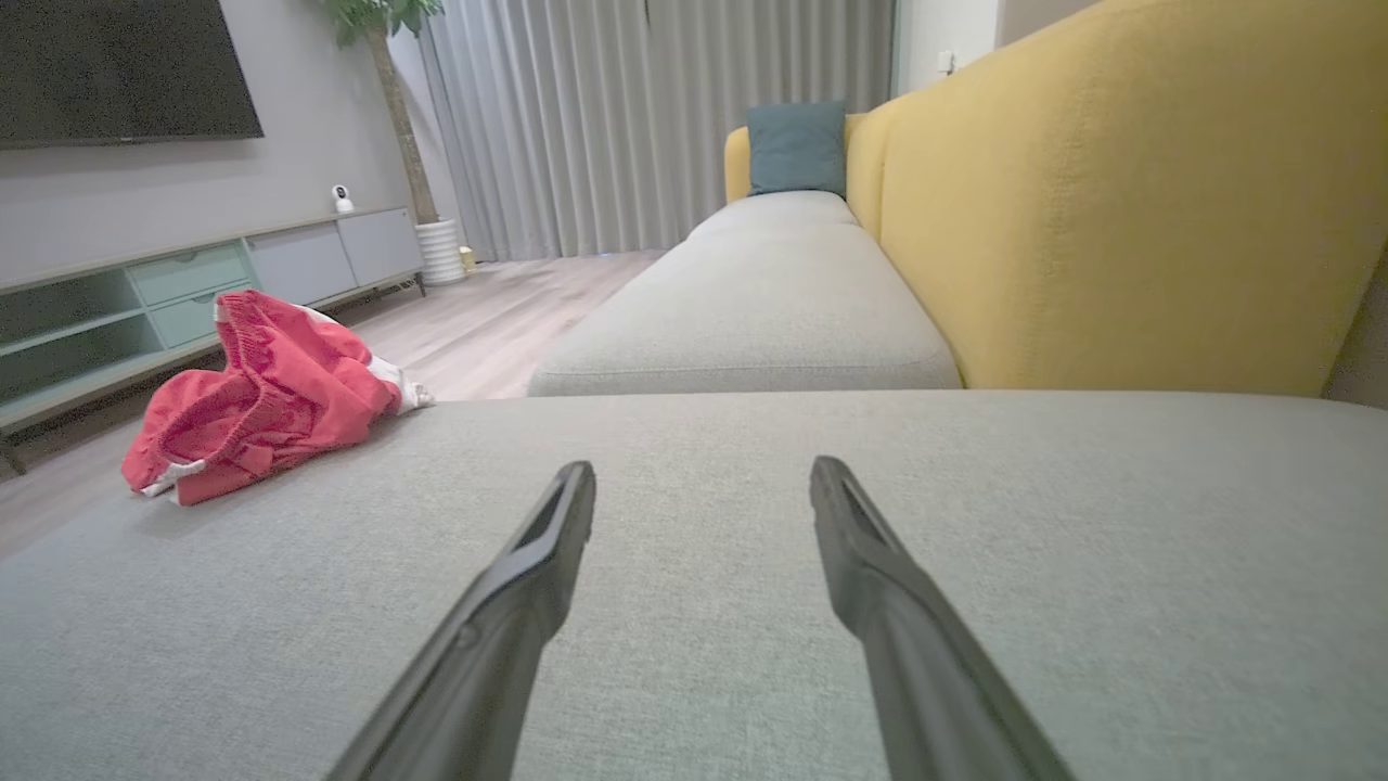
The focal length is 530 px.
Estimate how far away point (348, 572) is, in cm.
29.0
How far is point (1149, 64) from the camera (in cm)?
40.4
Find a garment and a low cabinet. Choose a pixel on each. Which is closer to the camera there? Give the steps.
Garment: pixel (254, 395), depth ≈ 40.9 cm
Low cabinet: pixel (195, 292), depth ≈ 187.9 cm
Compare the depths: 40.9 < 187.9
Answer: garment
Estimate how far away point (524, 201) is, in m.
3.794
